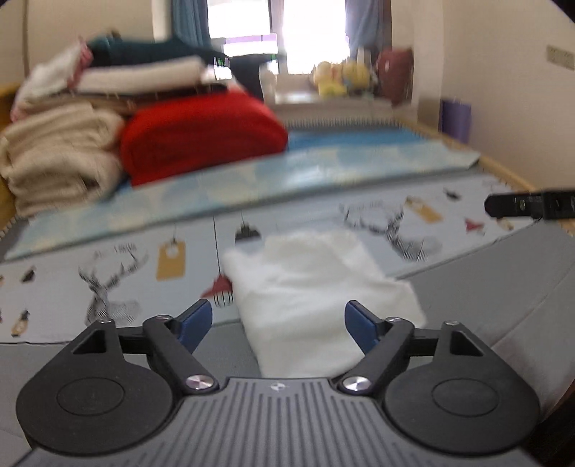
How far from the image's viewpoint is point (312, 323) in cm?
32.7

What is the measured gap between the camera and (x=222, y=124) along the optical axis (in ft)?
2.501

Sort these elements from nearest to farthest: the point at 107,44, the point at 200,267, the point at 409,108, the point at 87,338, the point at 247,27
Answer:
1. the point at 87,338
2. the point at 200,267
3. the point at 107,44
4. the point at 409,108
5. the point at 247,27

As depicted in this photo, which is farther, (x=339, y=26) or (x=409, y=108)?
(x=339, y=26)

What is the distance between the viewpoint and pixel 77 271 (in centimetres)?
48.0

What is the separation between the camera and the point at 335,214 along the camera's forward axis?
2.015 ft

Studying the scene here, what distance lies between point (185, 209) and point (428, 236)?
23.14 inches

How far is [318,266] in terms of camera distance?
418 mm

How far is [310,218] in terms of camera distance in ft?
1.984

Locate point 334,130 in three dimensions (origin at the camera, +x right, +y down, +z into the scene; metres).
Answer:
(0.262, -0.541, 1.221)

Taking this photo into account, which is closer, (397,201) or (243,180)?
(397,201)

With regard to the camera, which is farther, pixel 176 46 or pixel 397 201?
pixel 176 46

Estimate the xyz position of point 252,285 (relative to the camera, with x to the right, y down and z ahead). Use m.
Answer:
(-0.041, 0.063, 0.379)

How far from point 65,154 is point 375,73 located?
64.93 inches

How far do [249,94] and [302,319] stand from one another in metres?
0.929

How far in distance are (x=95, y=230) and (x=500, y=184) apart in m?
1.352

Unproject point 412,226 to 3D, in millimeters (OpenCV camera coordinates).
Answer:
(299, -35, 563)

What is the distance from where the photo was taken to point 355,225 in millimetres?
576

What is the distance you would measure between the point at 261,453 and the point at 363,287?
0.359 m

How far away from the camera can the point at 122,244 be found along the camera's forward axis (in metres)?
0.556

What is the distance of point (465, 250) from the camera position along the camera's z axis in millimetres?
478

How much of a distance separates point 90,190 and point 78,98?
346mm

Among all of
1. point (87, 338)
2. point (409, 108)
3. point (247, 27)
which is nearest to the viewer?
point (87, 338)
